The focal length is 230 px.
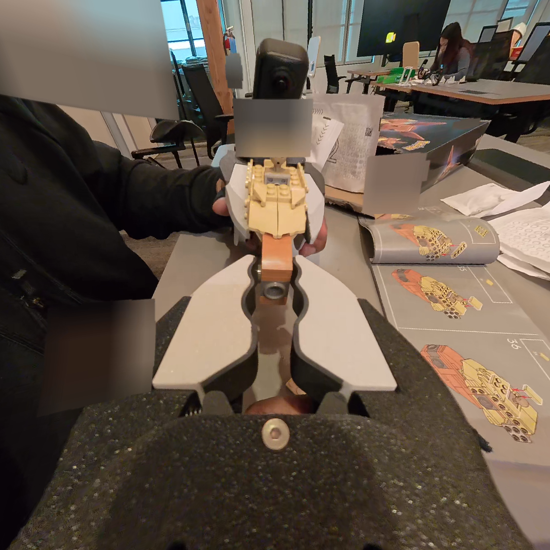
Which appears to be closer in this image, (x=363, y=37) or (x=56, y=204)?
(x=56, y=204)

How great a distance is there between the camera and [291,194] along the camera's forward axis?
0.134 metres

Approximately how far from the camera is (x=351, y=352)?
0.072 meters

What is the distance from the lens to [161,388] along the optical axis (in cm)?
6.2

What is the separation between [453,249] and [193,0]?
24.191 ft

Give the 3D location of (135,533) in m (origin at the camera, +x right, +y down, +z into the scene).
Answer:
(-0.023, 0.042, 0.037)

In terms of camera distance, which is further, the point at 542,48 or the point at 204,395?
the point at 542,48

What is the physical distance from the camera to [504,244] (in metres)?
0.274

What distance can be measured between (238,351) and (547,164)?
722mm

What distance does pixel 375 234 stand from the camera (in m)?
0.272

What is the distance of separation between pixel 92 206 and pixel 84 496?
0.330 m

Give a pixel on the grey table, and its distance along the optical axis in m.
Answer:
(208, 247), 0.341 m

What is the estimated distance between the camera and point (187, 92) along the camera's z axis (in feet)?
12.152

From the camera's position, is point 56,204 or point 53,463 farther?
point 56,204

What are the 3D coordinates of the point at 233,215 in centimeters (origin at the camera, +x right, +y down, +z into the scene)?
(-3.1, -4.4, 17.1)

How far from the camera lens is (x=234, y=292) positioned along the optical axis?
97 mm

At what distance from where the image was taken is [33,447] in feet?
0.551

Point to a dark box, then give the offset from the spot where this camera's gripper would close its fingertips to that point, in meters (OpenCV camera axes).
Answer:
[431,139], offset (0.264, -0.218, 0.245)

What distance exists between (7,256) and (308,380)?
0.777 feet
